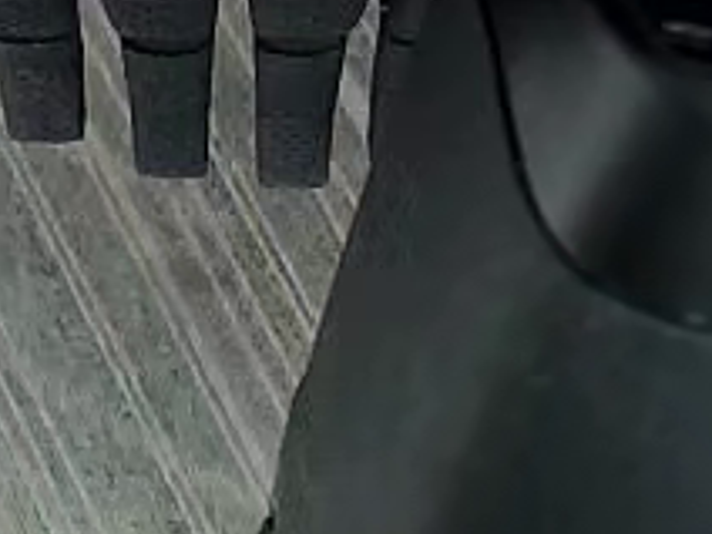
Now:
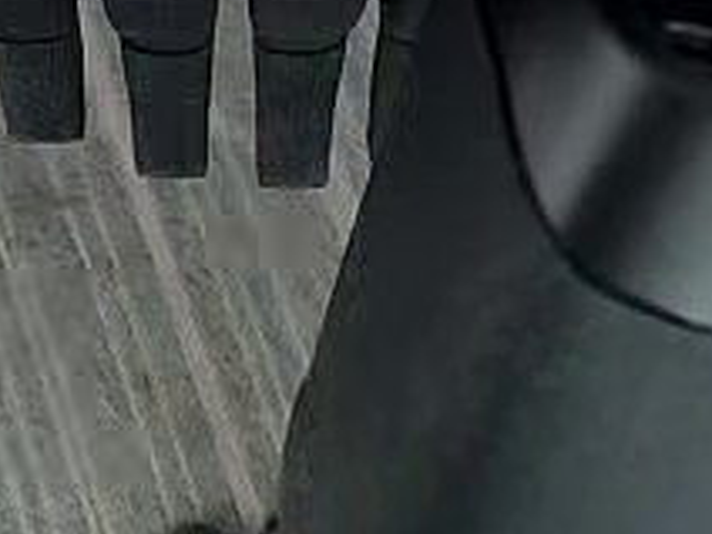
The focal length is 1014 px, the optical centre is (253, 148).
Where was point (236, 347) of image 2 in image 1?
hidden
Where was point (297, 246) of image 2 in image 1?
hidden
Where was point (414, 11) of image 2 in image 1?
on the gripper
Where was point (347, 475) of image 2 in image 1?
on the gripper
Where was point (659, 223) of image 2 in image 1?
on the gripper
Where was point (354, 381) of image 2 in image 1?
on the gripper
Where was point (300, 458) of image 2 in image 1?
on the gripper
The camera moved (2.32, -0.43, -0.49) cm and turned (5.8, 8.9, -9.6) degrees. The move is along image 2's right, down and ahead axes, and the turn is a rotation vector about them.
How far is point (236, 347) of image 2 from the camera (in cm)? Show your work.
Match in image 1: hidden, so can't triangulate
Estimated depth ~ 56.7 cm
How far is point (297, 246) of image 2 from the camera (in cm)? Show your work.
Match in image 1: hidden, so can't triangulate
Estimated depth ~ 57.5 cm
